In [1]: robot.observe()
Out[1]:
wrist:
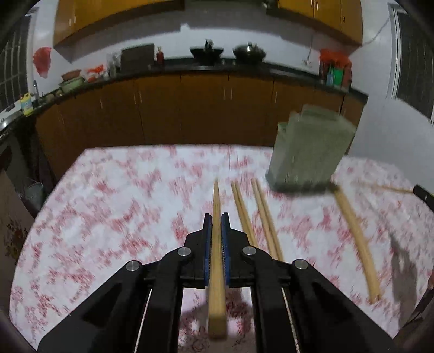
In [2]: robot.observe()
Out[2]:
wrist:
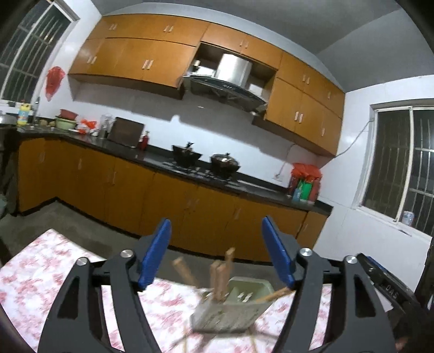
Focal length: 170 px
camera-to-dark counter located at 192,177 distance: 1379 millimetres
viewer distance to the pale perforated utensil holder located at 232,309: 229 millimetres
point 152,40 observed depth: 1285 millimetres
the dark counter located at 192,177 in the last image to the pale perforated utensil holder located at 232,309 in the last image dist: 1195 millimetres
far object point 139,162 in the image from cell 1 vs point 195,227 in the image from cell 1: point 139,162 in the image from cell 1
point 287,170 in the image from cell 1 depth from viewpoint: 255 millimetres
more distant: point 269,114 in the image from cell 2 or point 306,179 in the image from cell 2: point 306,179 in the image from cell 2
